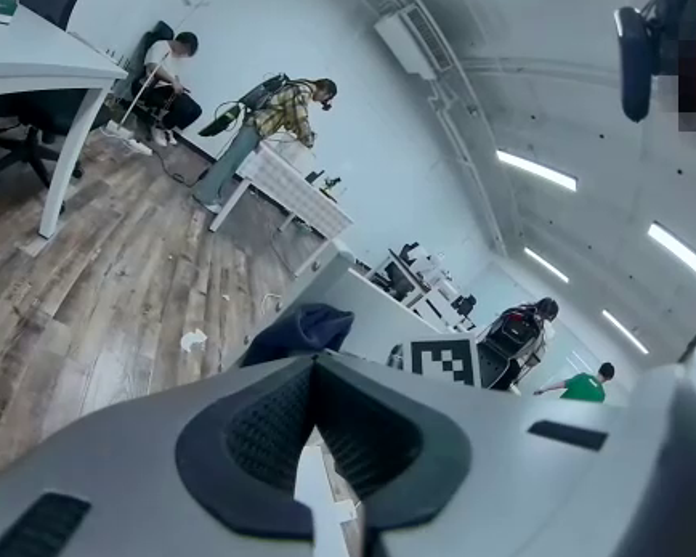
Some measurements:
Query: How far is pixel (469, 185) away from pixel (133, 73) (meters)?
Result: 5.76m
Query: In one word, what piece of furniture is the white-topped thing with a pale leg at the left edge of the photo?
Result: Table
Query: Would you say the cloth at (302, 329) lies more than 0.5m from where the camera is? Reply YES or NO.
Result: NO
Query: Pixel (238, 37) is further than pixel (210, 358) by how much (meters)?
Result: 0.80m
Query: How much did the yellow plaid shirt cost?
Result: I can't tell the shirt's price from the photo.
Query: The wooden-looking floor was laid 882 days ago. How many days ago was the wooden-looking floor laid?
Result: The floor was laid 882 days ago.
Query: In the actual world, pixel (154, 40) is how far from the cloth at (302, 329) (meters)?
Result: 3.11m
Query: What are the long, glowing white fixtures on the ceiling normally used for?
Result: Lighting the room
